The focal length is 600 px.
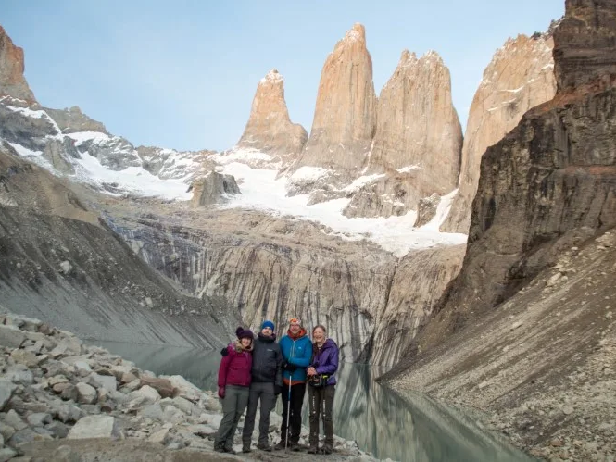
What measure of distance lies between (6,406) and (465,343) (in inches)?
1029

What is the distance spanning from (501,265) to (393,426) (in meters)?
20.1

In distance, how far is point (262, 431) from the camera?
9633mm

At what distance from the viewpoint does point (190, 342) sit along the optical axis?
173ft

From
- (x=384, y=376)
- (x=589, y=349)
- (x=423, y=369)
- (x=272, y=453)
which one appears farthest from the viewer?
(x=384, y=376)

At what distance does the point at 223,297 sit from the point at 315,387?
5848cm

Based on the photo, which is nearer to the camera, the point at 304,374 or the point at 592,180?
the point at 304,374

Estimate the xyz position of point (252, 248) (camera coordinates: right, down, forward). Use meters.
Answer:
(-6.99, 2.21, 74.91)

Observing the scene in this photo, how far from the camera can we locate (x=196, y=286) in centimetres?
6907

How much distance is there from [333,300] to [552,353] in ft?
157

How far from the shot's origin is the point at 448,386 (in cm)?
2753

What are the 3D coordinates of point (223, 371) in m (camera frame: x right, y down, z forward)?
(-1.32, 2.20, 9.32)

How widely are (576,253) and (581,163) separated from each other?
31.3 ft

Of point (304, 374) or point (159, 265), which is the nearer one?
point (304, 374)

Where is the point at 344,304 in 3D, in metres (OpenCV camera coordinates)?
(4.24, 8.61, 70.44)

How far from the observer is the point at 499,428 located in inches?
749

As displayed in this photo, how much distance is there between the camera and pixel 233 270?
71.0 meters

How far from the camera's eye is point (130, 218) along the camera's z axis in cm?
7644

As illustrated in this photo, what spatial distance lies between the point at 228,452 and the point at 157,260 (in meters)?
62.9

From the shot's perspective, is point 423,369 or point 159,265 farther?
point 159,265

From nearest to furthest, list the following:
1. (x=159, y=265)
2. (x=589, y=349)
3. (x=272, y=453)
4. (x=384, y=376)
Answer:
(x=272, y=453), (x=589, y=349), (x=384, y=376), (x=159, y=265)

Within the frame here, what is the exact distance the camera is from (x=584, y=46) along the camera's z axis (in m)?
44.3

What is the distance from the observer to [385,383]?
36696 millimetres
